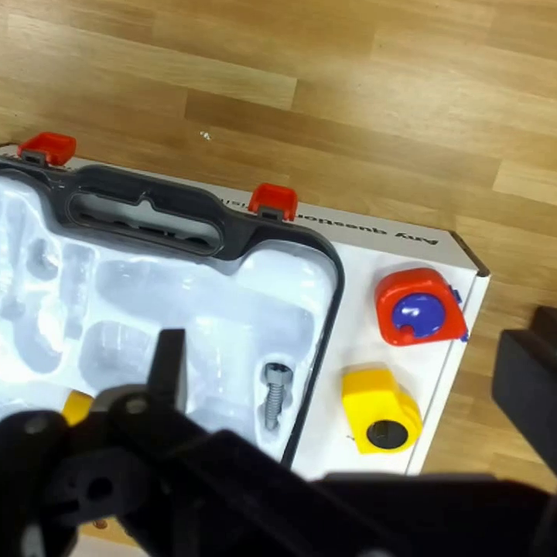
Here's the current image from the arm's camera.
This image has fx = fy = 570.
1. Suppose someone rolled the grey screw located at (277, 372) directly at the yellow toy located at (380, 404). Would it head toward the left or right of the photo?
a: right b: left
a
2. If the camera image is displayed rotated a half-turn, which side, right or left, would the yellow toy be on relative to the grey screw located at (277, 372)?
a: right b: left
b
